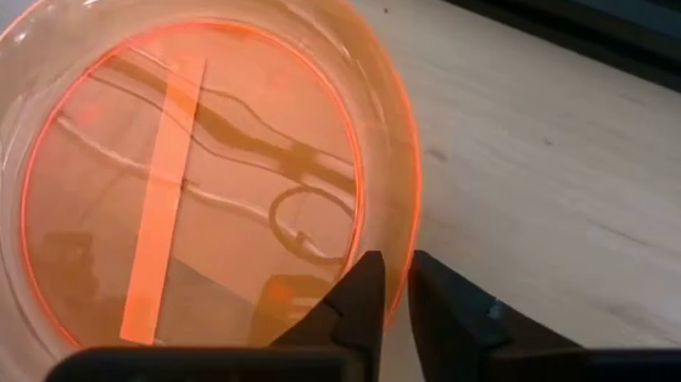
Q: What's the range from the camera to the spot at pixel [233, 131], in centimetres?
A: Approximately 12.9cm.
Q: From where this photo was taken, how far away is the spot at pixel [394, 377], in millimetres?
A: Roughly 105mm from the viewpoint.
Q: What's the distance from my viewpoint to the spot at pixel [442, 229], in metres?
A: 0.114m.
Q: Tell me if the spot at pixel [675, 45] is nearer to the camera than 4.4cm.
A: No
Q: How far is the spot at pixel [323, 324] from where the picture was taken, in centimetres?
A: Close to 6.4cm.
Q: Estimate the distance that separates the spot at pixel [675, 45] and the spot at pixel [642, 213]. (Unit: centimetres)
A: 4.5cm or so.
